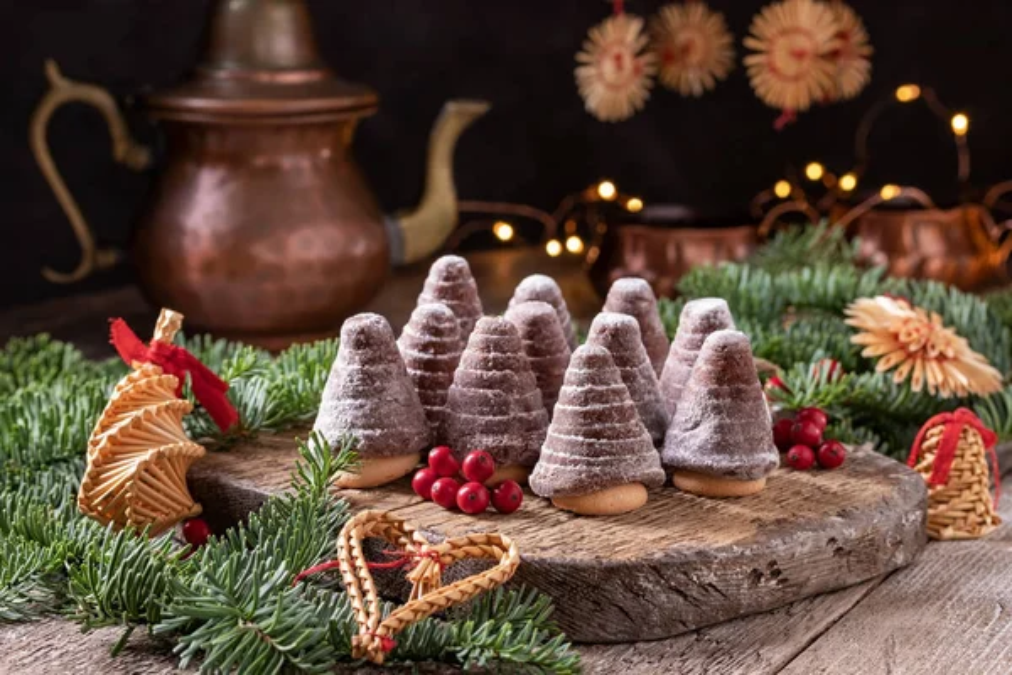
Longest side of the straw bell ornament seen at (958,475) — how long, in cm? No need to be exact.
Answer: About 4 cm.
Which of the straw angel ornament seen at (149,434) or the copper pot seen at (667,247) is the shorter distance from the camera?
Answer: The straw angel ornament.
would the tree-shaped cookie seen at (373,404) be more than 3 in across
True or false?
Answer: False.
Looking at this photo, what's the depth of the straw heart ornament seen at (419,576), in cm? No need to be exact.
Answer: About 63 cm.
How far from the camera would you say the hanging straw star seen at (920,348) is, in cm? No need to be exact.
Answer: About 79 cm.
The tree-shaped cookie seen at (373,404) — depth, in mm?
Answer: About 694 mm.
